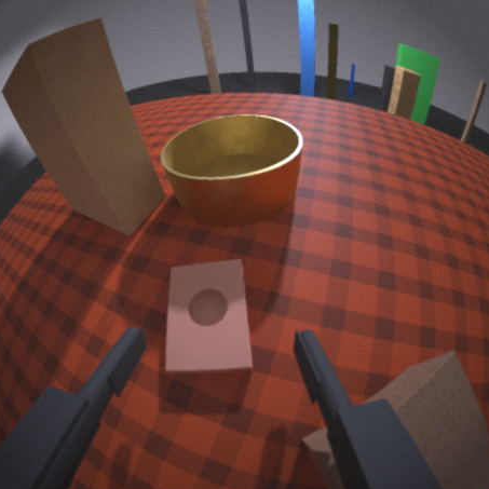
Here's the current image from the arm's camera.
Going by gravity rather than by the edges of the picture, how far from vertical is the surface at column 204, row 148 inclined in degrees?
About 3 degrees

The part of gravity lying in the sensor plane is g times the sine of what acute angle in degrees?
About 38 degrees

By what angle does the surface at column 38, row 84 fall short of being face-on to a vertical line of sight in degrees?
About 89 degrees

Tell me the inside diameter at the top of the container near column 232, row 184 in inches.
About 5.0 inches

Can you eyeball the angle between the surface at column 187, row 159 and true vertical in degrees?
About 3 degrees

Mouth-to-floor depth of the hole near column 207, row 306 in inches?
About 0.3 inches

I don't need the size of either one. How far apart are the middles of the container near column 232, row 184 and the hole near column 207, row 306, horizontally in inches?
About 5.7 inches

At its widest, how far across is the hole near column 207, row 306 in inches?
About 1.0 inches

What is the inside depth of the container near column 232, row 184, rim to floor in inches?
About 2.1 inches

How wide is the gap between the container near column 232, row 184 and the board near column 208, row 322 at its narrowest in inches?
About 1.7 inches

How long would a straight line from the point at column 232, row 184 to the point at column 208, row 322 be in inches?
About 3.9 inches

